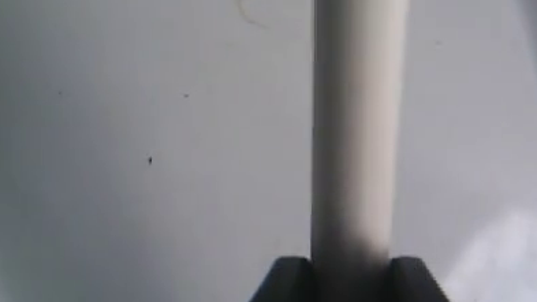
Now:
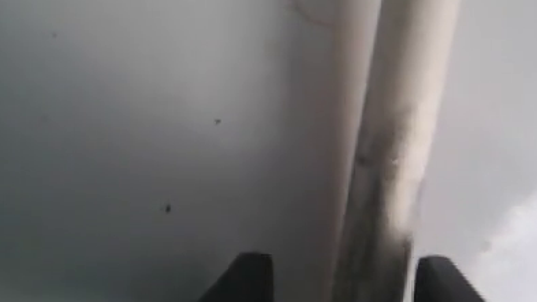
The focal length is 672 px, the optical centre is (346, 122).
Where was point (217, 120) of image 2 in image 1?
[185, 99]
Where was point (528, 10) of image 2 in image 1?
[426, 15]
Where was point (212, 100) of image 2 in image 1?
[181, 83]
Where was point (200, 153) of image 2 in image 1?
[172, 124]
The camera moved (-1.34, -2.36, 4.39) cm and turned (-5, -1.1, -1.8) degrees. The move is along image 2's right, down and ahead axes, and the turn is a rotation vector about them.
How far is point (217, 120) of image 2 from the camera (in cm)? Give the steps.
Match in image 1: (185, 99)
Lens distortion: small
With the camera's turn undone = (185, 99) rotated by (5, 1.1, 1.8) degrees = (199, 35)
Shift in y = 35 - 120 = -85 px
Pixels from centre = 35 - 122 = -87 px
Depth = (focal length × move down - pixels from centre × move ahead) / shift = (672 × (-2.36) - (-87) × 4.39) / (-85) = (-1585.92 - (-381.93)) / (-85) = -1203.99 / (-85) = 14.2 cm
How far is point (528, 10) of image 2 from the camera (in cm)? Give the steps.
Match in image 1: (426, 15)
Lens distortion: small
With the camera's turn undone = (426, 15) rotated by (5, 1.1, 1.8) degrees = (445, -44)
Shift in x = 445 - 528 = -83 px
Pixels from centre = 445 - 346 = 99 px
Depth = (focal length × move right - pixels from centre × move ahead) / shift = (672 × (-1.34) - 99 × 4.39) / (-83) = (-900.48 - 434.61) / (-83) = -1335.09 / (-83) = 16.1 cm
